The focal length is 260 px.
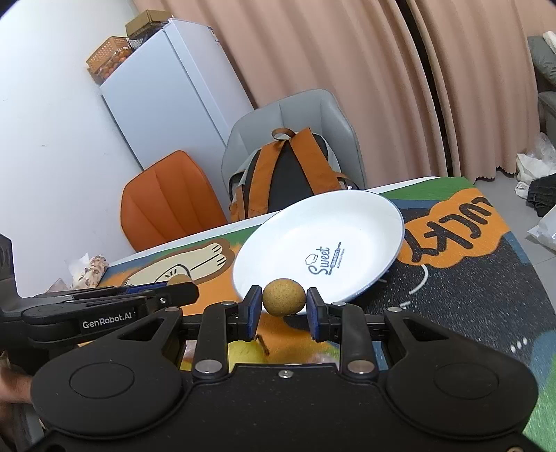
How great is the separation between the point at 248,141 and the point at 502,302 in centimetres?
81.2

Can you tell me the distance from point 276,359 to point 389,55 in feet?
4.64

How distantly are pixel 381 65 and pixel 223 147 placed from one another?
91.9cm

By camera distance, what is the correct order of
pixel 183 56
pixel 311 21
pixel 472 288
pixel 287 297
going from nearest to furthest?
pixel 287 297 → pixel 472 288 → pixel 183 56 → pixel 311 21

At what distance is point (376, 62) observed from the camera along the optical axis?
3.537ft

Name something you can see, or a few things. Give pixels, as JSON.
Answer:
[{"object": "yellow fruit", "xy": [243, 353]}]

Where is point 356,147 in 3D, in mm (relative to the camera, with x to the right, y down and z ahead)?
(187, -216, 639)

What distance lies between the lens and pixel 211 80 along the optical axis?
950mm

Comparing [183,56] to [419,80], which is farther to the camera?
[419,80]

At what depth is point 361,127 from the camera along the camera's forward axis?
4.271 feet

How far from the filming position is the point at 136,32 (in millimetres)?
779

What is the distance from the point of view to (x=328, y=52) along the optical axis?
1.09 meters

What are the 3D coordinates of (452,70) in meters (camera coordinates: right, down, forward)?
(0.884, -0.837, 0.955)

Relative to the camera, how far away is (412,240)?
0.28 m

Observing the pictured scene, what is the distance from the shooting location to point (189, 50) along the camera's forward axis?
2.676ft

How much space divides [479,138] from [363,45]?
0.85 m

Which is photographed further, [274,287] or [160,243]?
[160,243]

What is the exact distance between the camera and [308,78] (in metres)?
1.22
